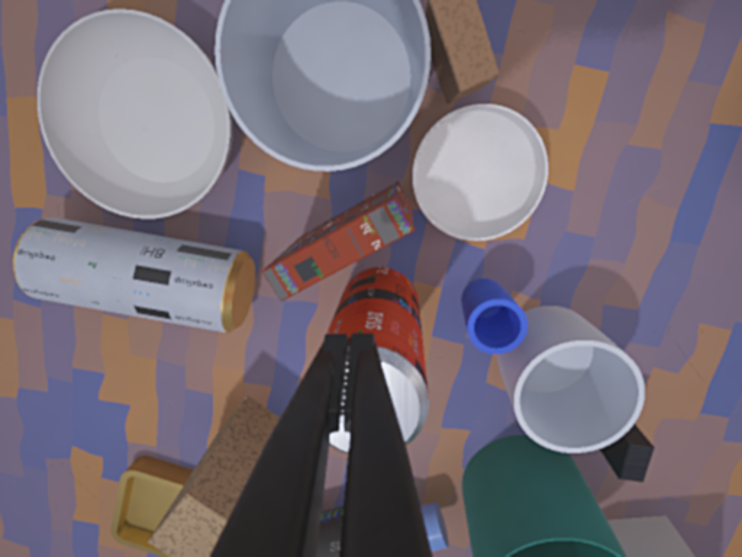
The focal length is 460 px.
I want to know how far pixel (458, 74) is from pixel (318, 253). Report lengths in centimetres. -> 10.5
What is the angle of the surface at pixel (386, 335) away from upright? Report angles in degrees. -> 0
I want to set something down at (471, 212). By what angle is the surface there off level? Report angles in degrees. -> 0
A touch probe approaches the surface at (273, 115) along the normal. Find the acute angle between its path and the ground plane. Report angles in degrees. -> 7
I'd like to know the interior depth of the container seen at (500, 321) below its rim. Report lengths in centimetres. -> 4.4
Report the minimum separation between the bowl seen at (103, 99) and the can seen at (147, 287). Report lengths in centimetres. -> 1.1
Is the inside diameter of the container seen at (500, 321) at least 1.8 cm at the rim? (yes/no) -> yes
